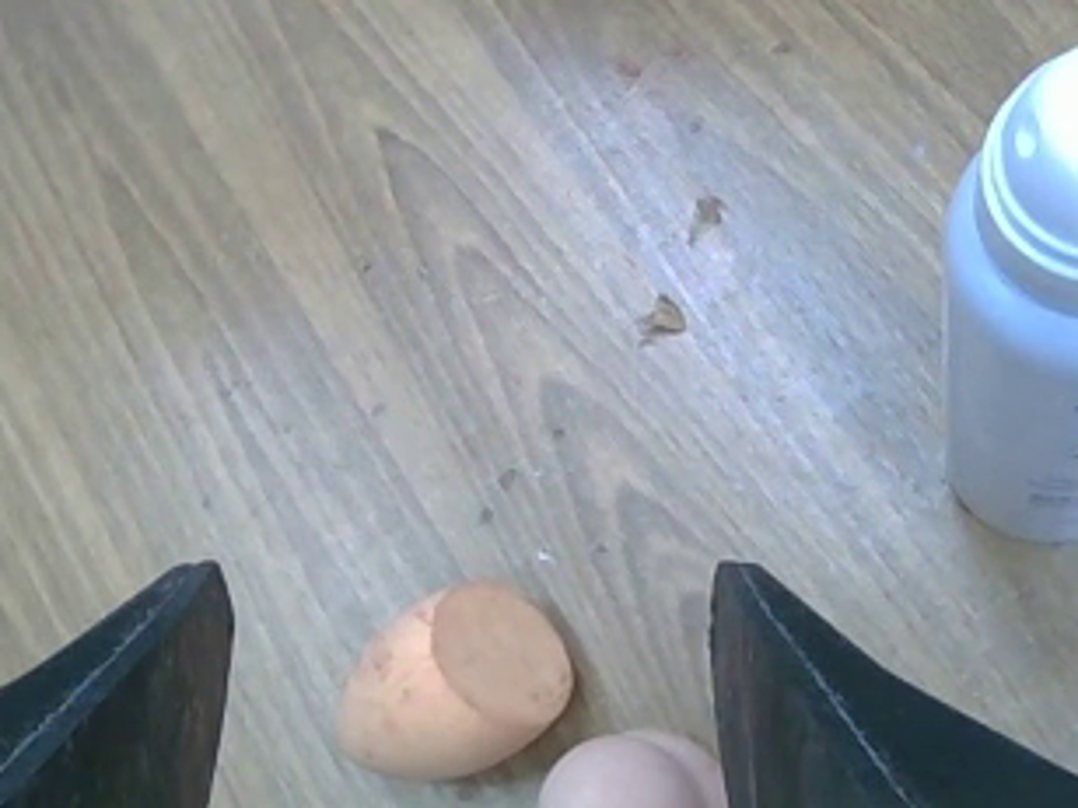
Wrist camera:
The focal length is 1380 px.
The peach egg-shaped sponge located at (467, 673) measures 3.8 centimetres across.
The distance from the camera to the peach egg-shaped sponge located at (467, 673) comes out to 29.3 centimetres.
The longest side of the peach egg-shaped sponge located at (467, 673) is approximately 5.3 centimetres.
